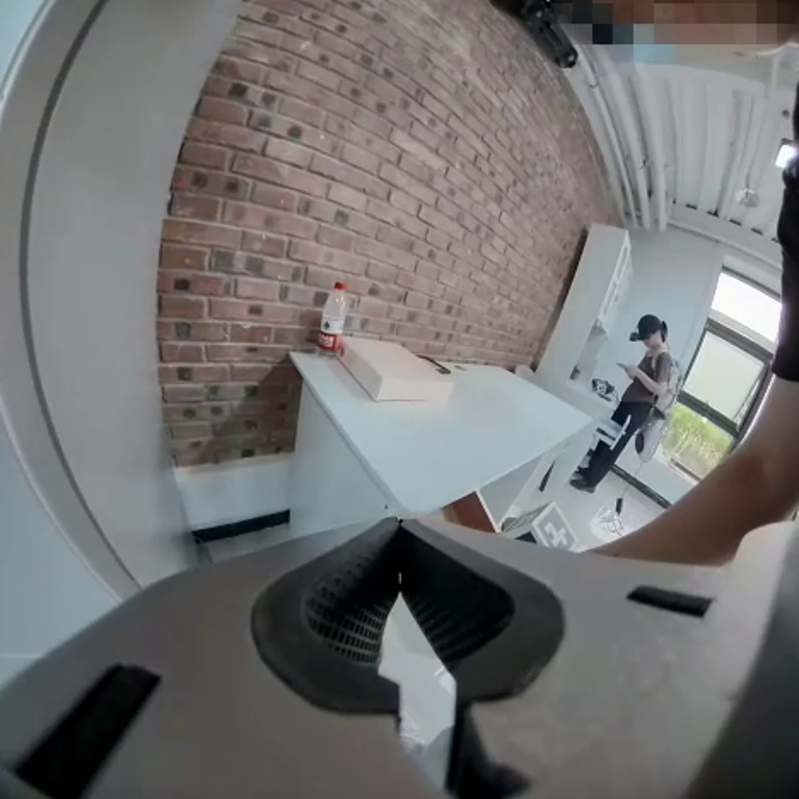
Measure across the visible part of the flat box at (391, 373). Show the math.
True size ≈ 29.6 cm
Edge pixels: (344, 365), (449, 383)
Size in the image = √((449 - 344)² + (383 - 365)²) = 107 px
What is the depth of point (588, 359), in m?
2.081
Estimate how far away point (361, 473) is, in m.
0.470
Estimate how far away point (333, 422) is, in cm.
51.2
